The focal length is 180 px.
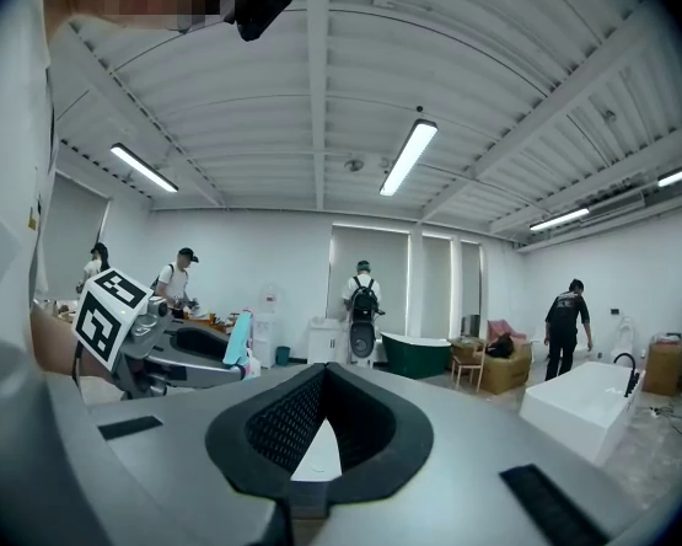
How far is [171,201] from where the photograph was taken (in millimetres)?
2740

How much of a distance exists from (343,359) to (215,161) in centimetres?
324.5

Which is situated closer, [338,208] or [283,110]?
[283,110]

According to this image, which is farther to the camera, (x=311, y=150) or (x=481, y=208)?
(x=481, y=208)

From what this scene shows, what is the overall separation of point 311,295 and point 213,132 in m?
2.617

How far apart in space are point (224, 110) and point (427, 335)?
4303 mm

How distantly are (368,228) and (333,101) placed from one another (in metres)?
2.206

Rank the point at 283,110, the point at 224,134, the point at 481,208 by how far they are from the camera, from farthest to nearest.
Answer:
1. the point at 481,208
2. the point at 224,134
3. the point at 283,110

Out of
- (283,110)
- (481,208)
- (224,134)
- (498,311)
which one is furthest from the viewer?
(498,311)

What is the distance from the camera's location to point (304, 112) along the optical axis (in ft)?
4.431

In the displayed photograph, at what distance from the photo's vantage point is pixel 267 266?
9.813 ft

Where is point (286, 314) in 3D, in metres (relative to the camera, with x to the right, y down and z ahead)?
(-0.887, 0.682, 2.952)

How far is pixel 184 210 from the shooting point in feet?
9.543

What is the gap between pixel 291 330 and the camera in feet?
9.631

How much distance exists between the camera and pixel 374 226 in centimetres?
327.8

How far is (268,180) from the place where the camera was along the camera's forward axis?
2460mm

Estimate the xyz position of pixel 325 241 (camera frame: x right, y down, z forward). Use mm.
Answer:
(-272, -537, 3140)

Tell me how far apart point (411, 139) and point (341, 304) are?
2.510 metres

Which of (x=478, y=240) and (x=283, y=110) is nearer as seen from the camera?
(x=283, y=110)

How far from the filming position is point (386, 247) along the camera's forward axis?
3307mm

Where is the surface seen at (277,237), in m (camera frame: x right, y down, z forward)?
(-1.097, -0.602, 3.056)

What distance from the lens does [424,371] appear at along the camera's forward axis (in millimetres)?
2520

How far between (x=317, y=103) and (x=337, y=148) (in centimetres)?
73.4
